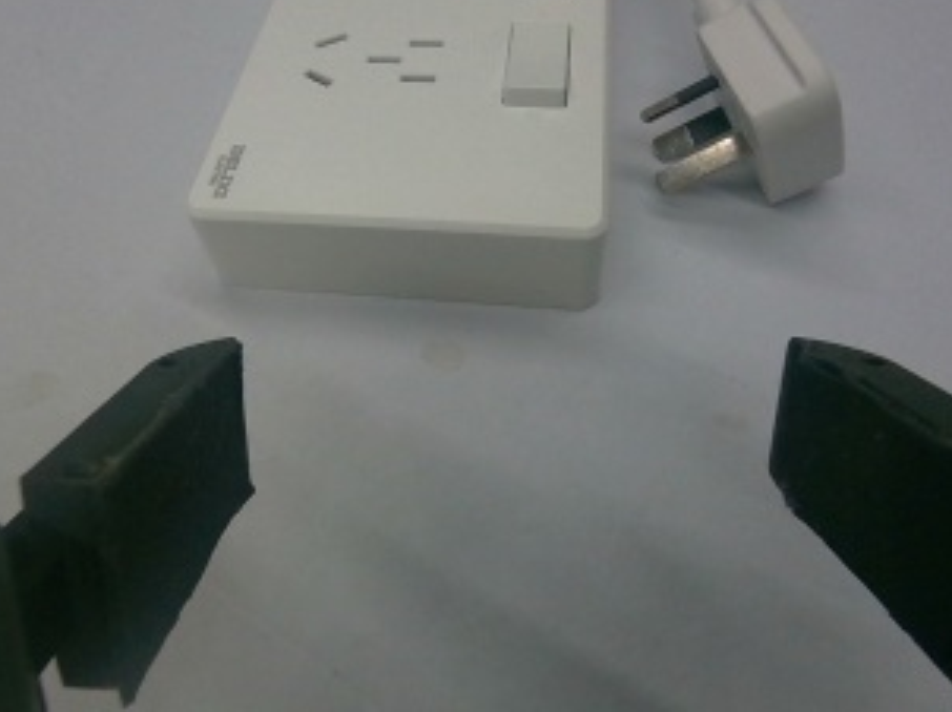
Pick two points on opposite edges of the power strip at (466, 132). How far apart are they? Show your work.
True size: about 8.5 cm
Opposite edges: (215, 132), (606, 132)
Size in the image = 606 - 215 = 391 px
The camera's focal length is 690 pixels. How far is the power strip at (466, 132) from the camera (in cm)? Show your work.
Distance = focal length * true size / size in the image = 690 * 8.5 / 391 = 15.0 cm
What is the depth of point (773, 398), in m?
0.135
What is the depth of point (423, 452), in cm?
13.5
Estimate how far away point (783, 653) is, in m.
0.111
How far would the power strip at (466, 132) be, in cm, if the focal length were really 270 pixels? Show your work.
Distance = focal length * true size / size in the image = 270 * 8.5 / 391 = 5.9 cm
